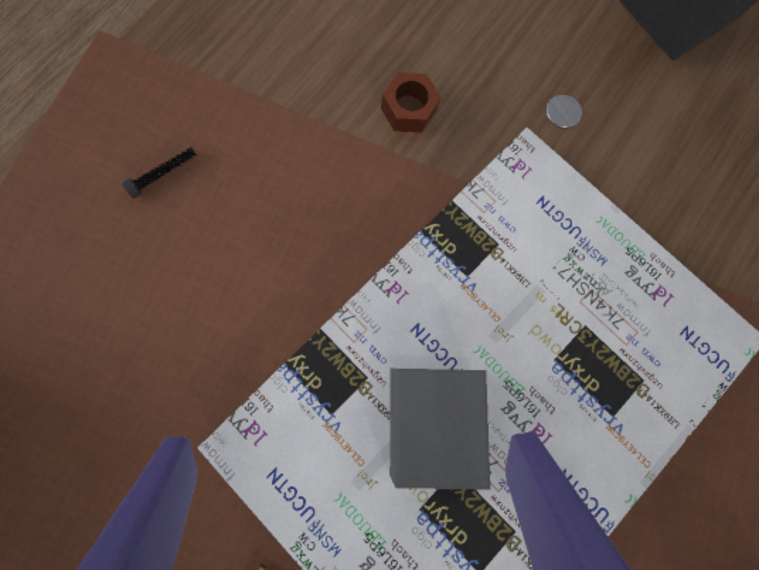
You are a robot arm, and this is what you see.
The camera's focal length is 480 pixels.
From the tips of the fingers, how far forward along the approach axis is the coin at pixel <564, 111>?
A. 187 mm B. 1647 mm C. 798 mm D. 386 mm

A. 187 mm

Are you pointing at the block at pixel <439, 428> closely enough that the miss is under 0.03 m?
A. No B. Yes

A. No

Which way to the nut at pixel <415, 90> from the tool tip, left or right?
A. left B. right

B. right

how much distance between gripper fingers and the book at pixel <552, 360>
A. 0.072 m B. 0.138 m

B. 0.138 m

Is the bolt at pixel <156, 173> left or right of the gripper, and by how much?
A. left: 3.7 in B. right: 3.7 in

A. left: 3.7 in

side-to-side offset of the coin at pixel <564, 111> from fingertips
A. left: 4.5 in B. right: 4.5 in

B. right: 4.5 in

